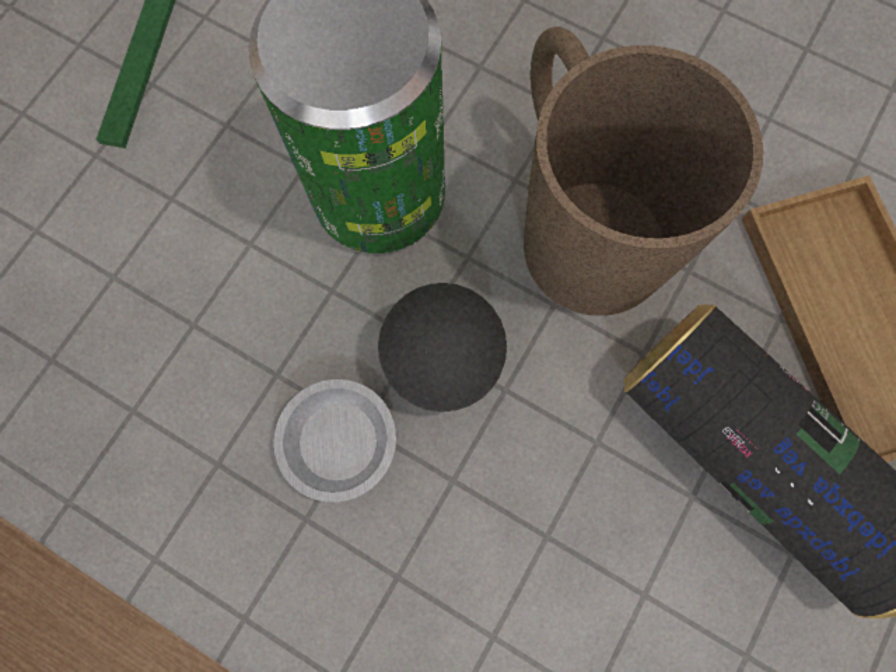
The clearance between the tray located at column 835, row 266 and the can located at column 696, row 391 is 0.5 centimeters.
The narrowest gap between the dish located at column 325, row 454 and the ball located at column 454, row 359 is 1.0 centimeters.
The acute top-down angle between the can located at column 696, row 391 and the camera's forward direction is 42°.
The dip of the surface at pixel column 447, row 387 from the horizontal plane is 50°.
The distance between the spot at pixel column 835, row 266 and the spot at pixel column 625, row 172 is 11.1 centimeters.
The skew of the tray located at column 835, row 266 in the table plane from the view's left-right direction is 73°.
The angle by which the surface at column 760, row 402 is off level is 1°.
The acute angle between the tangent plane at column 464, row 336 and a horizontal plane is 20°.
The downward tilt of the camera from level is 75°.
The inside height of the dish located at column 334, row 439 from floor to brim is 0.9 centimeters.
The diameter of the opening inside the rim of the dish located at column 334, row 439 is 4.6 centimeters.
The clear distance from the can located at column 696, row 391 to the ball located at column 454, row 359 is 5.2 centimeters.
